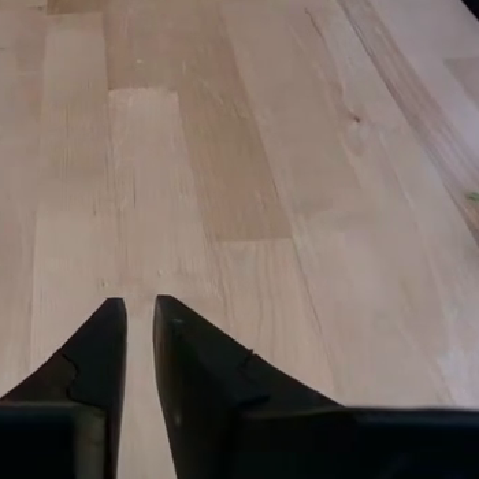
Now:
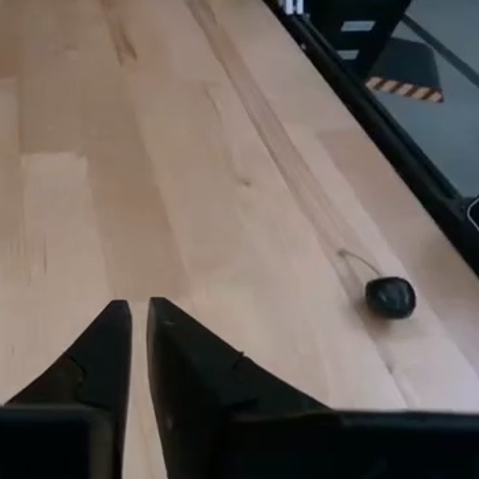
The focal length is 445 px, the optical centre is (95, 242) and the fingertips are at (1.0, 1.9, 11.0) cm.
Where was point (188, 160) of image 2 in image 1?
[290, 95]
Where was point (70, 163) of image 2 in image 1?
[160, 98]
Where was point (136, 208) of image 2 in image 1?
[231, 145]
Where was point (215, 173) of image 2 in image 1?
[321, 108]
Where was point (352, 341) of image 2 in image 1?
out of view
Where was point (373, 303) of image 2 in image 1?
out of view
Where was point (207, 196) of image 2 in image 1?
[311, 133]
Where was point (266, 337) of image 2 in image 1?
[377, 283]
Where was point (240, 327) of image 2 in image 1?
[347, 272]
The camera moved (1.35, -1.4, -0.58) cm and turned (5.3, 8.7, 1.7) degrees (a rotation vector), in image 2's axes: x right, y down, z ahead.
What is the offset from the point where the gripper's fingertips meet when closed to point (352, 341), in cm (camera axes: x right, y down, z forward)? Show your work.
Same point in image 1: out of view, so can't triangulate
Estimated depth ≈ 24.8 cm
Right of the camera ≈ 14.5 cm
Down from the camera ≈ 5.6 cm
From the fingertips = (right, down, depth) − fingertips = (14.5, 5.6, 24.8) − (1.0, 1.9, 11.0) = (13.5, 3.7, 13.8) cm
Between the fingers? no
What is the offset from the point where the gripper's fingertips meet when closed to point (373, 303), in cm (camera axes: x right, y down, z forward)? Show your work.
Same point in image 1: out of view, so can't triangulate
Estimated depth ≈ 25.2 cm
Right of the camera ≈ 15.9 cm
Down from the camera ≈ 3.5 cm
From the fingertips = (right, down, depth) − fingertips = (15.9, 3.5, 25.2) − (1.0, 1.9, 11.0) = (14.9, 1.6, 14.2) cm
Between the fingers? no
